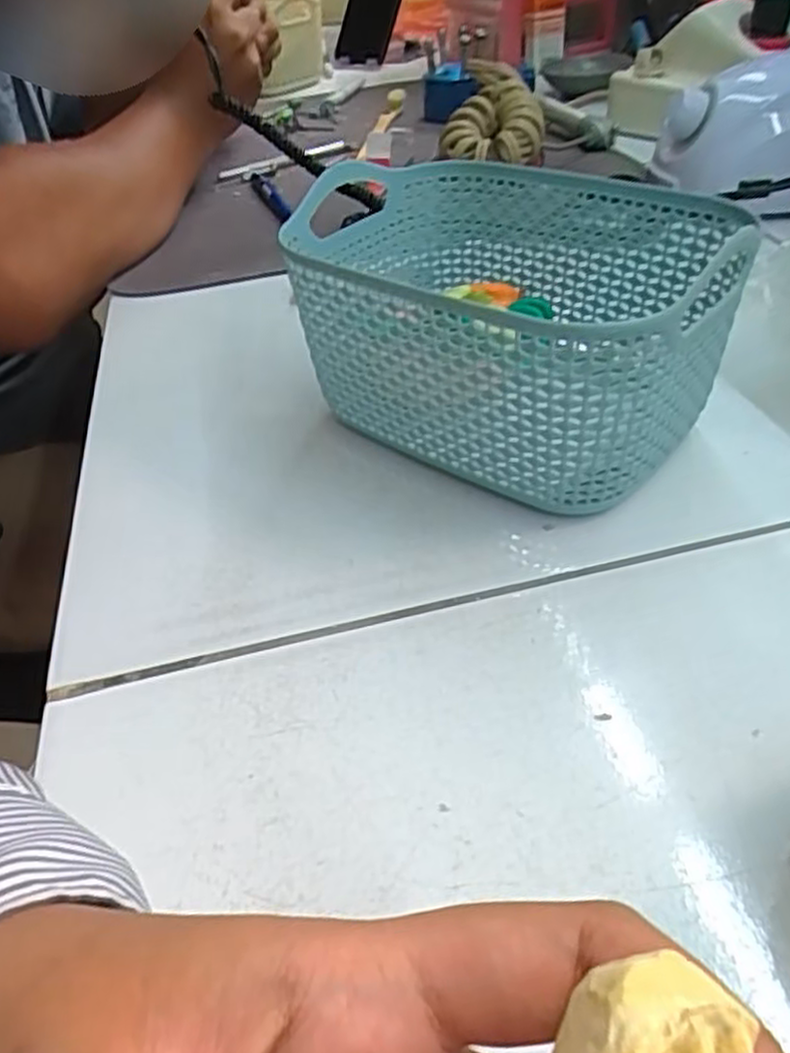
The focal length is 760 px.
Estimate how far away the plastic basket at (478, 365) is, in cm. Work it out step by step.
Endpoints: (279, 247), (759, 247)
Real span ≈ 19.5 cm
Span in the image = 759 − 279 = 480 px
Depth = focal length × real span / span in the image = 760 × 19.5 / 480 = 30.9 cm
